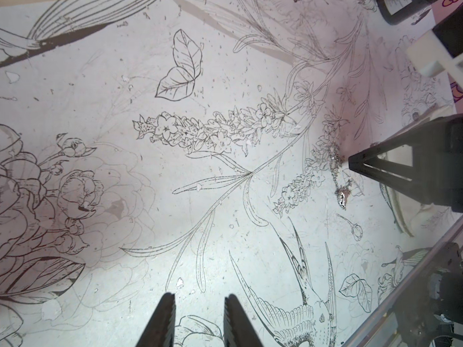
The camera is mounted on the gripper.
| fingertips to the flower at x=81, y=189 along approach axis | 75 millimeters. |
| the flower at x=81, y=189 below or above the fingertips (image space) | Above. |
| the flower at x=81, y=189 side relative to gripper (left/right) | Left. |
